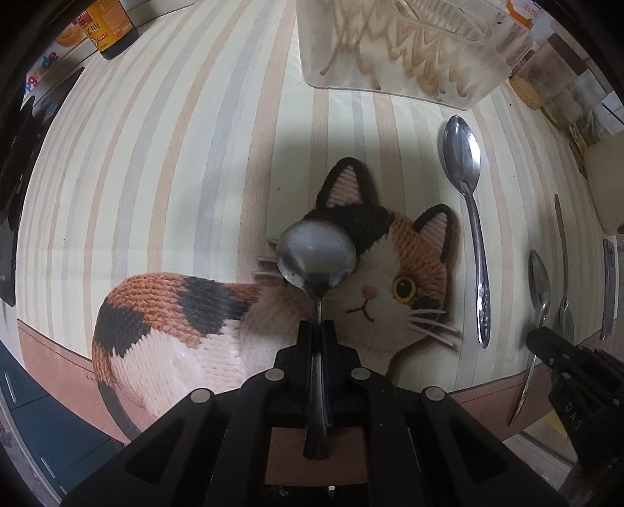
Query: distance from camera to the round spoon at <316, 259>?
Result: 11.8 centimeters
Query: Give the depth of the cat mat at <390, 273> relative to the camera.
Result: 13.0 centimeters
Query: Less than 30 centimeters from the camera: is that where the spot at pixel <307, 200> is?
Result: yes
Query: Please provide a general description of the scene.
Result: A black gripper is positioned above a surface with a striped covering, on which a cat-shaped mat in white, black and orange is lying. Several metal spoons are visible, and a translucent plastic container stands at the top of the view. Further jars and household items are partly visible around the edges.
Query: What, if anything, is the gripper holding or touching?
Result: The gripper appears to be holding a metal spoon between its jaws.
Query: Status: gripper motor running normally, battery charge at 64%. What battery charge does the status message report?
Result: 64%
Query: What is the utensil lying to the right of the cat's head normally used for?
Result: It is a spoon, which is normally used for eating, stirring or serving food.
